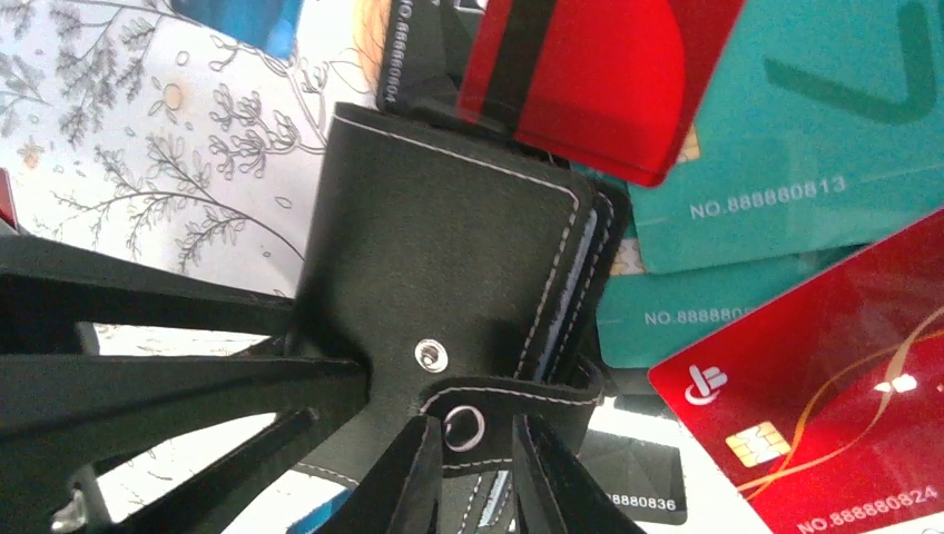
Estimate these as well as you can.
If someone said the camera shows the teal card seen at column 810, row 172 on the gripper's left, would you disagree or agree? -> disagree
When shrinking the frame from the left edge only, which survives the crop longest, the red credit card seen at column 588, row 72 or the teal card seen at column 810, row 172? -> the teal card
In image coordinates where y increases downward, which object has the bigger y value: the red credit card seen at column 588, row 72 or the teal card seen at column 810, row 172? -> the teal card
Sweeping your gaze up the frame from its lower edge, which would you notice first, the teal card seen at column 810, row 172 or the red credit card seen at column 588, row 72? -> the teal card
